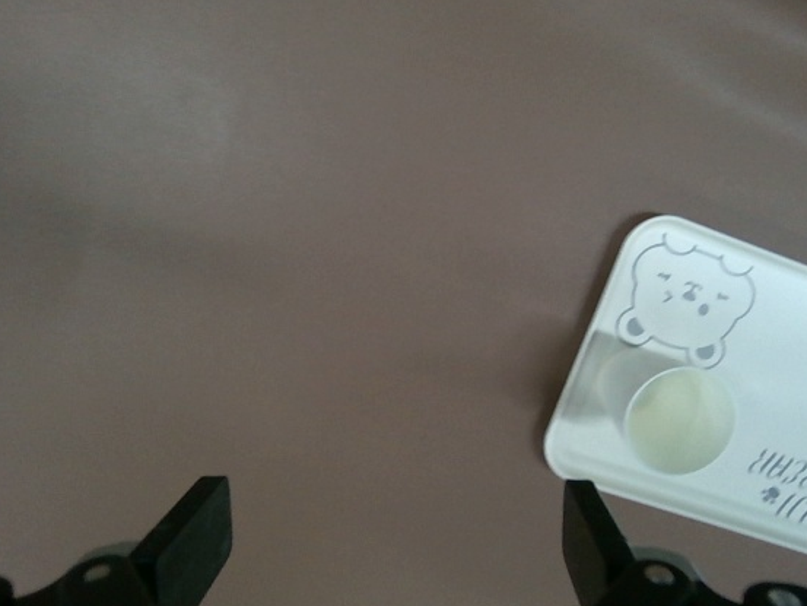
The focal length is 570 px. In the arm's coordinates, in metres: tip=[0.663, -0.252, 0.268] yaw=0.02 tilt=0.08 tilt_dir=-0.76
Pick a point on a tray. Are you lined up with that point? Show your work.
Tray: pixel (793, 336)
Where the gripper would land: (397, 325)
Error right in the image ≈ 0.315 m
Error up in the image ≈ -0.017 m
Image right, in the arm's axes = (cos(yaw), sin(yaw)) = (cos(0.02), sin(0.02)) = (1.000, 0.020)
Image up, in the arm's axes = (-sin(yaw), cos(yaw)) = (-0.020, 1.000)
Move = error right · image right + error up · image up = 0.315 · (1.000, 0.020) + (-0.017) · (-0.020, 1.000) = (0.315, -0.011) m
New position = tip + move = (0.663, -0.252) + (0.315, -0.011) = (0.978, -0.263) m
Distance to move = √(0.315² + (-0.011)²) = 0.315 m
Lined up (within 0.02 m)? 0.315 ≥ 0.02, so no
